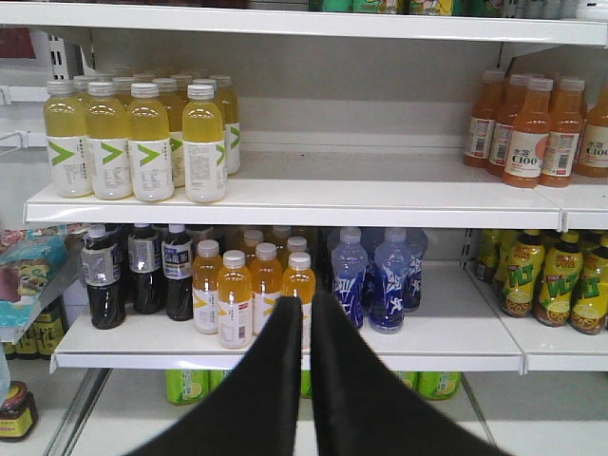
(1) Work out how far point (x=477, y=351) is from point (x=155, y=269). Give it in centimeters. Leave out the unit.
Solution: 65.0
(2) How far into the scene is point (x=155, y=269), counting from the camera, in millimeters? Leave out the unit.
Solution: 946
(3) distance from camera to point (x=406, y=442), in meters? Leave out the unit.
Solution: 0.061
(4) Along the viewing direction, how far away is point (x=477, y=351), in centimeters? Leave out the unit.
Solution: 91.2
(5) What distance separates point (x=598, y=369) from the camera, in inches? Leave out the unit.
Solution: 35.7
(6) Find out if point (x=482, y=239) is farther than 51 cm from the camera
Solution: Yes
